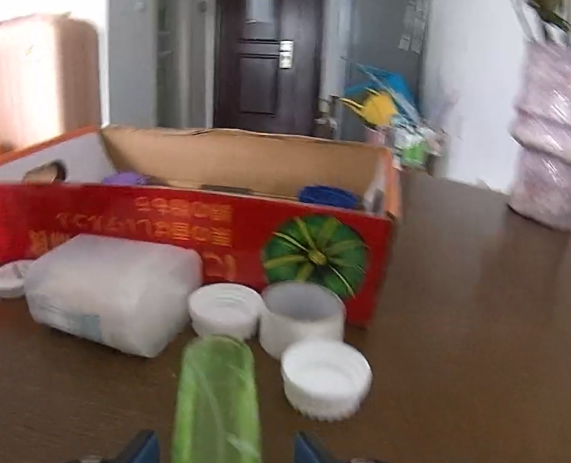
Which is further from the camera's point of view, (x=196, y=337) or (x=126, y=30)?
(x=126, y=30)

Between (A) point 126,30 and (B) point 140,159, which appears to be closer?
(B) point 140,159

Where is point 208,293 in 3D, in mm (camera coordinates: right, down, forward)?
(-42, 34, 242)

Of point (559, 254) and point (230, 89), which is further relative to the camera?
point (230, 89)

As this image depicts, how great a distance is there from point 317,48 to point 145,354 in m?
4.608

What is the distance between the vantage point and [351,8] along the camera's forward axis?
2.692 meters

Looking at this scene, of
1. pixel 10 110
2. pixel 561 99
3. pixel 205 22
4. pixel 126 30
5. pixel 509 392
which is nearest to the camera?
pixel 509 392

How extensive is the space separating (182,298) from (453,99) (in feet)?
6.627

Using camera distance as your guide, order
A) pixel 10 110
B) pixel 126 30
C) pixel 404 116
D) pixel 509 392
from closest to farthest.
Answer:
pixel 509 392
pixel 10 110
pixel 404 116
pixel 126 30

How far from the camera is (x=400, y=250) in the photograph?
0.371m

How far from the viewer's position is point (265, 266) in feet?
0.817

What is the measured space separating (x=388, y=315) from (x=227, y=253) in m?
0.105

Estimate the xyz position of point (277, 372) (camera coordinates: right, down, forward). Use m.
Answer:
(-0.003, 0.067, 0.210)

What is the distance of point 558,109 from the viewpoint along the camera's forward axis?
1.540 feet

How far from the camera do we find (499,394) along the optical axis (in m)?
0.209

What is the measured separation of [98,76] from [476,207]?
587 mm

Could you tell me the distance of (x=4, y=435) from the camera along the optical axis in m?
0.150

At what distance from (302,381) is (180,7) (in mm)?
4146

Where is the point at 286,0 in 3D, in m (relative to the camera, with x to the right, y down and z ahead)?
(0.077, -2.379, 4.213)

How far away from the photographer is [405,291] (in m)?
0.303

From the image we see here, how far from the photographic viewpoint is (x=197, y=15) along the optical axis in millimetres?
4045

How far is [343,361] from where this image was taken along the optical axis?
196 millimetres

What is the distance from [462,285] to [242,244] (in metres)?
0.177
